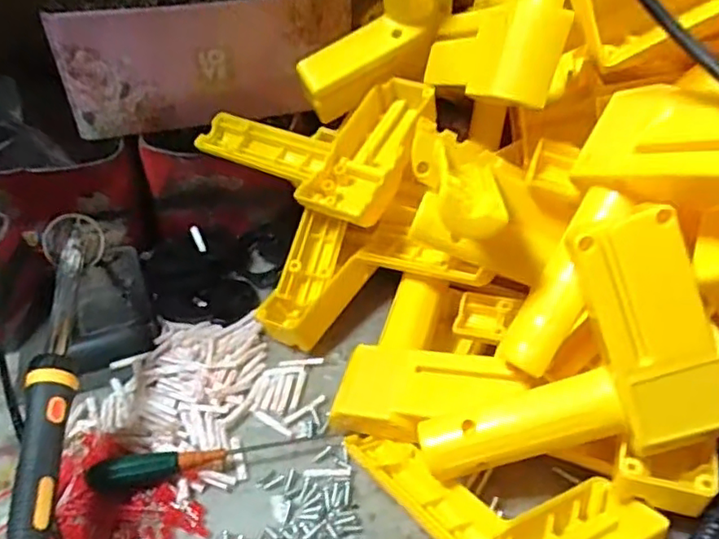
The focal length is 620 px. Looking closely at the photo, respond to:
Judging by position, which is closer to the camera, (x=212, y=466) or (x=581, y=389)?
(x=581, y=389)

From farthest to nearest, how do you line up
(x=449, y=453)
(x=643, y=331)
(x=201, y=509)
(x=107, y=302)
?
(x=107, y=302) > (x=201, y=509) > (x=449, y=453) > (x=643, y=331)

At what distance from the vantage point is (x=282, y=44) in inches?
17.77

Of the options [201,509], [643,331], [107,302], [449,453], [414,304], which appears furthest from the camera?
[107,302]

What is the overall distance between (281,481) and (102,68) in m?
0.299

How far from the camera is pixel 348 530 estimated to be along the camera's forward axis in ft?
1.043

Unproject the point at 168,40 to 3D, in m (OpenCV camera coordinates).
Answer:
(-0.130, -0.154, 0.432)

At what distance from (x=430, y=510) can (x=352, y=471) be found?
0.057 metres

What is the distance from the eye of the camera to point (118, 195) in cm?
46.0

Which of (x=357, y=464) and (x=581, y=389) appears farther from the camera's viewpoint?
(x=357, y=464)

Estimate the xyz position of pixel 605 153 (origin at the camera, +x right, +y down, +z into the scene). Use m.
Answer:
(0.117, -0.054, 0.303)

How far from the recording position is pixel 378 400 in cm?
34.1

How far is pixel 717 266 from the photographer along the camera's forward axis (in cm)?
26.5

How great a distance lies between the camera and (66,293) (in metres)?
0.344

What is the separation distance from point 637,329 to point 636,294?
0.61 inches

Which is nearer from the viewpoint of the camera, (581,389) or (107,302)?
(581,389)

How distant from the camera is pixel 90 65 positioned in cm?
42.4

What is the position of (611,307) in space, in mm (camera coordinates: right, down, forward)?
(111, 17, 272)

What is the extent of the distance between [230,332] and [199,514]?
13.0 centimetres

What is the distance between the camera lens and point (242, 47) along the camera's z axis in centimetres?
44.5

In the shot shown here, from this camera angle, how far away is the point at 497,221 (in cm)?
27.2

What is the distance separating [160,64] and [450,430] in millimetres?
319

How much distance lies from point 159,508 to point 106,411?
8.0 centimetres
